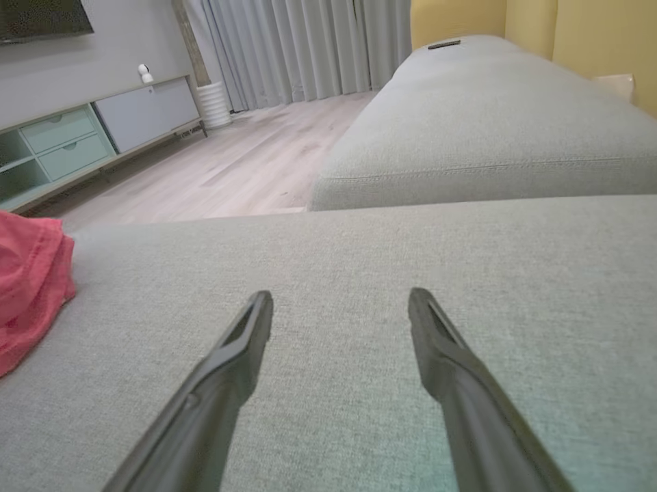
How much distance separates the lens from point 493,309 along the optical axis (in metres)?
0.17

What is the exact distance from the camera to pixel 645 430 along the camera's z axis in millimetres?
109

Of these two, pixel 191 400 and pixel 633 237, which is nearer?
pixel 191 400

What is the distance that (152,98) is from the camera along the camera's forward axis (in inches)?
97.38

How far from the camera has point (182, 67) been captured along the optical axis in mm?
3284

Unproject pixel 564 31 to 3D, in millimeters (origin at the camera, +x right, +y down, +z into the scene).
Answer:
(751, -685, 1077)

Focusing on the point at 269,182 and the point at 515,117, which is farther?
the point at 269,182

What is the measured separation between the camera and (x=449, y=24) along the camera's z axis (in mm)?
2340

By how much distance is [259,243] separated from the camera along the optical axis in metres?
0.31

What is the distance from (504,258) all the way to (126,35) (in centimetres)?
343.6

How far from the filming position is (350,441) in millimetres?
129

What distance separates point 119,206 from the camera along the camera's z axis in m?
1.83

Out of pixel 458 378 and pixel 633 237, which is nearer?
pixel 458 378

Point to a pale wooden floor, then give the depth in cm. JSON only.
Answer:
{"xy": [239, 165], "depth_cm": 204.5}

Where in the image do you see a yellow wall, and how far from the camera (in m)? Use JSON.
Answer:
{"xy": [651, 67], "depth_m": 0.576}

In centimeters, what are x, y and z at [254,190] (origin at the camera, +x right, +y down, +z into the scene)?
(-34.7, -25.8, 161.0)

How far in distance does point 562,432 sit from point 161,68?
3697 mm

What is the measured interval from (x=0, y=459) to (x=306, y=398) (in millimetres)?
163

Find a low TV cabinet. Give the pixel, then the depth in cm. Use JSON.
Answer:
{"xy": [34, 149], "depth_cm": 176.8}

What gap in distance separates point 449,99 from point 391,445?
71.0 centimetres
